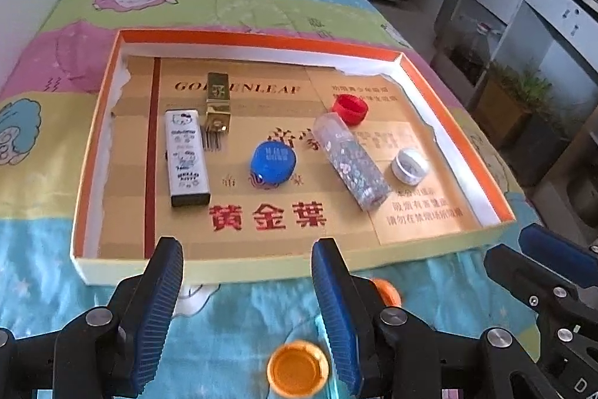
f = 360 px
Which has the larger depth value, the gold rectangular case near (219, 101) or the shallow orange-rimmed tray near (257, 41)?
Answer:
The shallow orange-rimmed tray.
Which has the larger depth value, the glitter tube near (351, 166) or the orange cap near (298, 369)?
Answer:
The glitter tube.
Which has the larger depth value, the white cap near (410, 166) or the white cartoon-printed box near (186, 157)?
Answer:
The white cap.
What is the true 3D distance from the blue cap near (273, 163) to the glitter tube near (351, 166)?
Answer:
6 cm.
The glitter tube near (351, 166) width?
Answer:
3 cm.
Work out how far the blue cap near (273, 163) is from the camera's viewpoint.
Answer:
24 cm.
